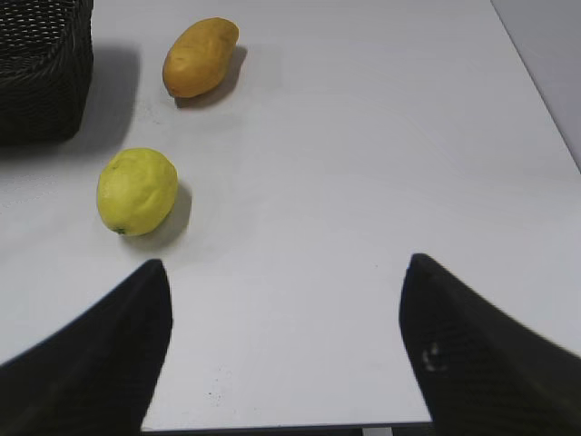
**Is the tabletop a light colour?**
Yes, it's white.

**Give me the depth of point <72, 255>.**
The camera sees point <72, 255> at a depth of 41.0 centimeters.

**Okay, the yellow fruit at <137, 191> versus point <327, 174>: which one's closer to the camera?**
Out of the yellow fruit at <137, 191> and point <327, 174>, closest to the camera is the yellow fruit at <137, 191>.

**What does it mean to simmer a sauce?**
To cook it gently just below boiling.

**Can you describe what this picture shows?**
A white tabletop with a round yellow-green item, an oblong orange-brown item and part of a dark woven basket, with dark gripper fingers at the bottom edge.

